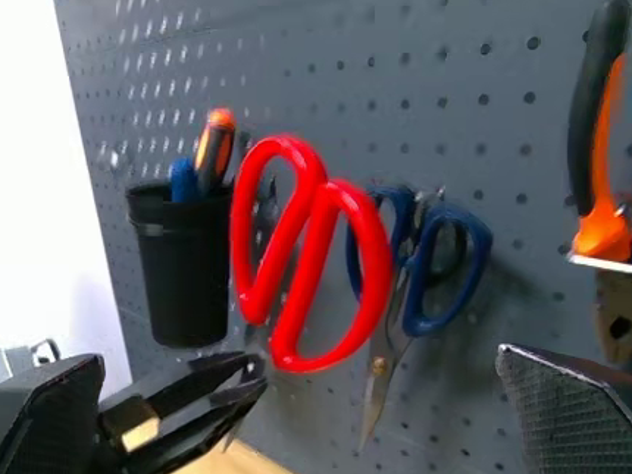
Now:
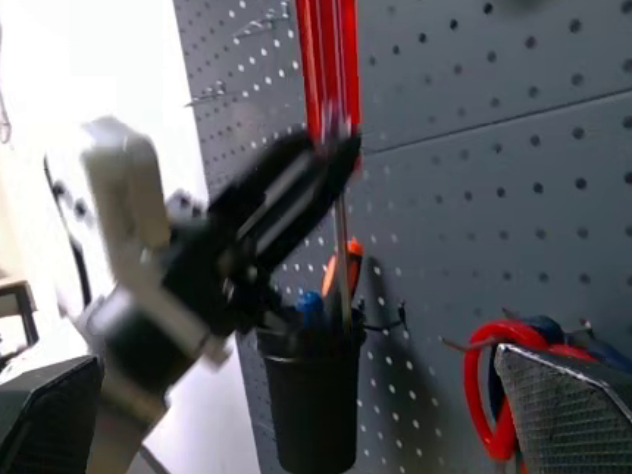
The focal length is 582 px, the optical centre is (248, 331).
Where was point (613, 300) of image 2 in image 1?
[463, 166]
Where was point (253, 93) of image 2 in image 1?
out of view
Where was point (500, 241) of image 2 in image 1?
[367, 112]
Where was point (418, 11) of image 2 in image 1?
out of view
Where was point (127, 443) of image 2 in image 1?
moved
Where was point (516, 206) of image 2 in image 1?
[383, 75]
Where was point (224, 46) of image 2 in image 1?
out of view
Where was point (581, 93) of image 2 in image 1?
out of view
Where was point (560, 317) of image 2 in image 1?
[417, 185]
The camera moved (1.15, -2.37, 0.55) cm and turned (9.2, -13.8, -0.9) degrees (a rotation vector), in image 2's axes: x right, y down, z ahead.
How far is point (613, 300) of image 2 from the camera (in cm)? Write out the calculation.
In image 1: (463, 166)
Lens distortion: small
Without the rotation = (463, 166) rotated by (-9.2, 13.8, 0.9) degrees = (633, 254)
Shift in y = 254 - 300 = -46 px
Pixels from centre = 254 - 331 = -77 px
Depth = (focal length * move down - pixels from centre * move ahead) / shift = (582 * (-2.37) - (-77) * 0.55) / (-46) = (-1379.34 - (-42.35)) / (-46) = -1336.99 / (-46) = 29.1 cm
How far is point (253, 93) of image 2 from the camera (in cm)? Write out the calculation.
In image 1: out of view, so can't triangulate
Depth by eye ~ 55.6 cm
